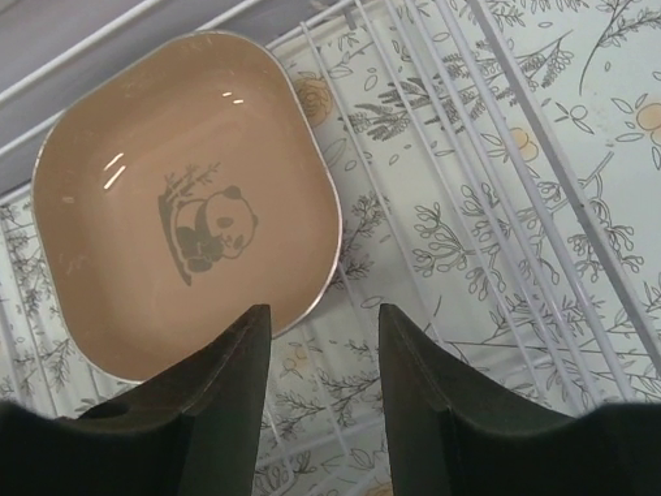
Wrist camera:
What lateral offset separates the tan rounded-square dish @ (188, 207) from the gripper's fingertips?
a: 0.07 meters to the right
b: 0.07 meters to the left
b: 0.07 meters to the left
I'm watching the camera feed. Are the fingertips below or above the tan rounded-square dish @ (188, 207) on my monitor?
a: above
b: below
b: below
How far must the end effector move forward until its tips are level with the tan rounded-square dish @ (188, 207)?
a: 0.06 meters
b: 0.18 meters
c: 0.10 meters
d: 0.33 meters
c: 0.10 meters
